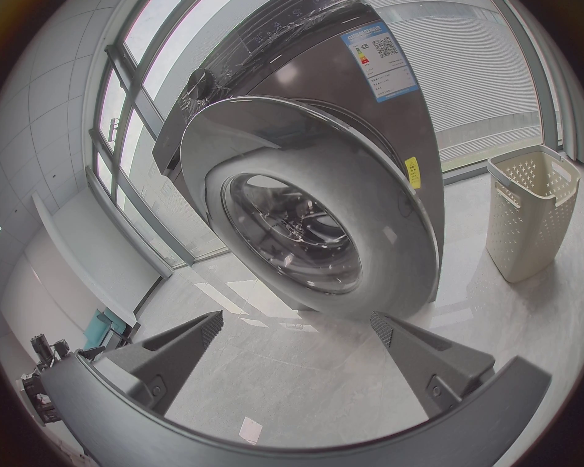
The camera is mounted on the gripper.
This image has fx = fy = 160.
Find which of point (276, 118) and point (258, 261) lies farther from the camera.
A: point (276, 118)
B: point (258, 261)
B
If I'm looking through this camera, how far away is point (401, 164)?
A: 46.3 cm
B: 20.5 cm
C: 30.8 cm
B
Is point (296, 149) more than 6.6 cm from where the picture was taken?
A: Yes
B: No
A
